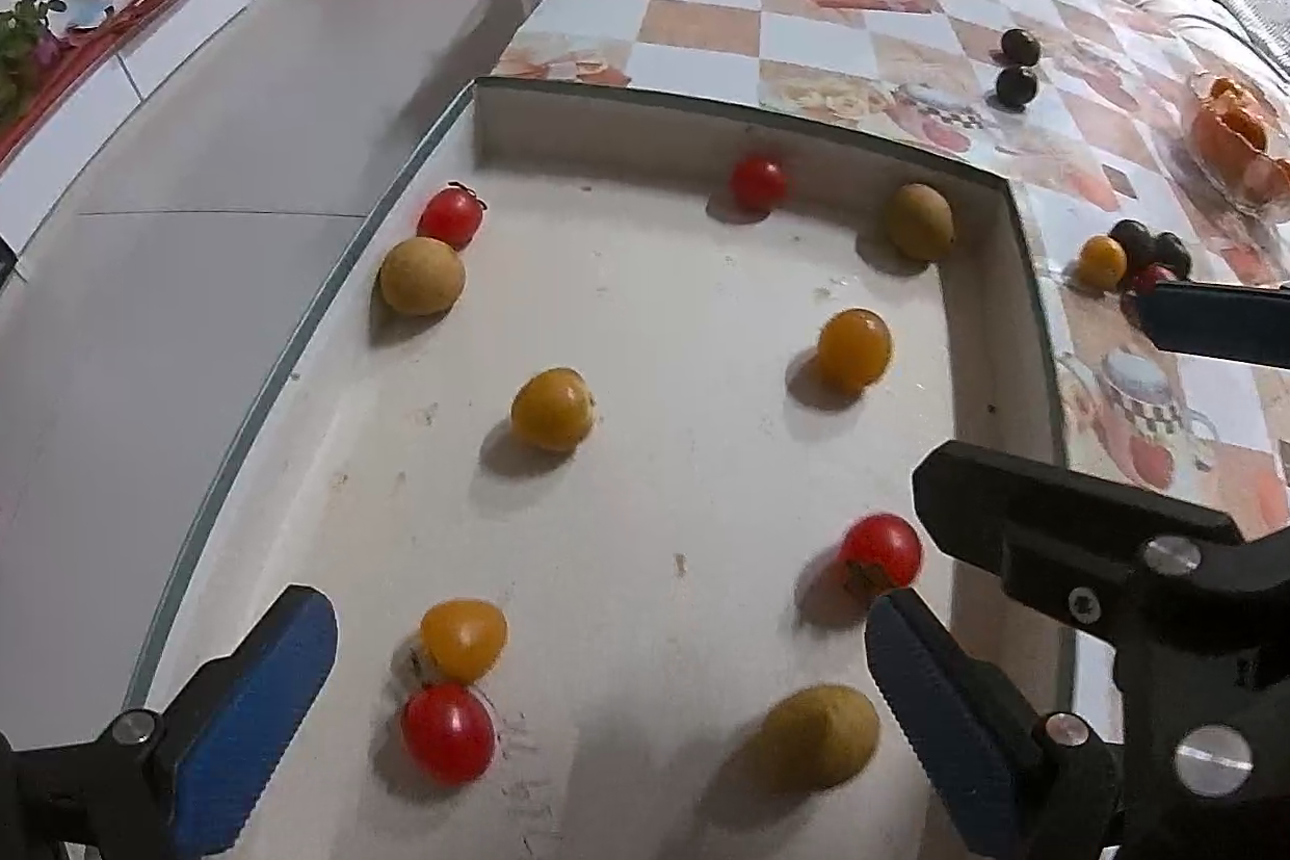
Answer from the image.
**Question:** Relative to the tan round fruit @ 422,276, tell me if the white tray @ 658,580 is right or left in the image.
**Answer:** right

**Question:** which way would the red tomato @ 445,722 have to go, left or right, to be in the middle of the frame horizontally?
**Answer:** right

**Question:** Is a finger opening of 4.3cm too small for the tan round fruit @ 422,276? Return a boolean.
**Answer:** false

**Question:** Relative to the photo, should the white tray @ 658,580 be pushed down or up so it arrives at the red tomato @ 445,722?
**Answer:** down

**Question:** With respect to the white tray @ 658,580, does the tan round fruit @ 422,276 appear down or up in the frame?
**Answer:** up

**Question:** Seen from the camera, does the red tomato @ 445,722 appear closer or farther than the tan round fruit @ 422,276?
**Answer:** closer

